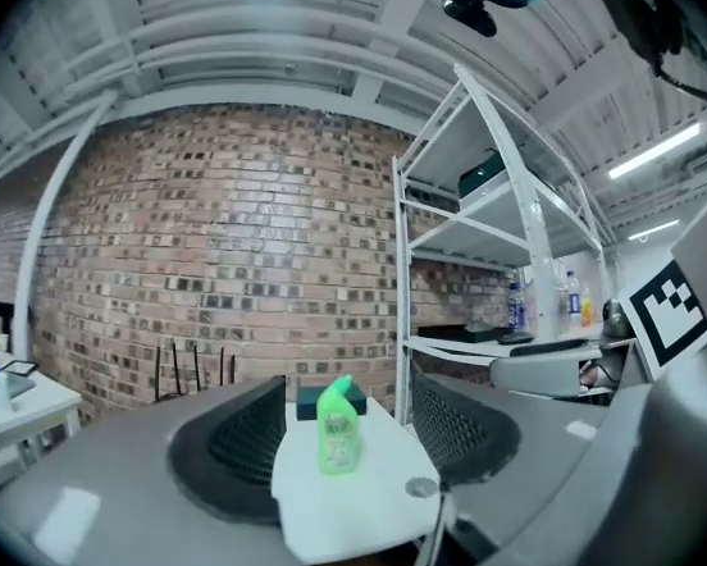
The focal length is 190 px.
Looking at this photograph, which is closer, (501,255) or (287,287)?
(287,287)

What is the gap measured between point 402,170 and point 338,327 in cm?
91.2

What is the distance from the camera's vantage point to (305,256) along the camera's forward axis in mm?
808

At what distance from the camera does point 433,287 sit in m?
0.97

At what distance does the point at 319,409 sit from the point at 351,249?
675mm

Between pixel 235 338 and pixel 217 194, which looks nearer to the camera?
pixel 235 338

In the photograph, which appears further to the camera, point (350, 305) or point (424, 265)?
point (424, 265)

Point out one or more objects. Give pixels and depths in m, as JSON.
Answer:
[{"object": "bottle", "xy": [337, 428], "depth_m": 0.332}]

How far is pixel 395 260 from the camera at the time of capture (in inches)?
36.68

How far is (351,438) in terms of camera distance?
33.4cm

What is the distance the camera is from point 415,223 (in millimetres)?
1018

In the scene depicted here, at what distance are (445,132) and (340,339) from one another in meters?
1.01

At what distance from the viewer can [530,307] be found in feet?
2.13

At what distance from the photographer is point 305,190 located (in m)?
0.86

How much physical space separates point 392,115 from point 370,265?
1228mm

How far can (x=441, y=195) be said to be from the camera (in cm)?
109.9

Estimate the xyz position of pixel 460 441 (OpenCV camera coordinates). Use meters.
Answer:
(0.039, 0.058, 0.053)

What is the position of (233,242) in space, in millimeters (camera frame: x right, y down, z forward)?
(-501, -170, 730)
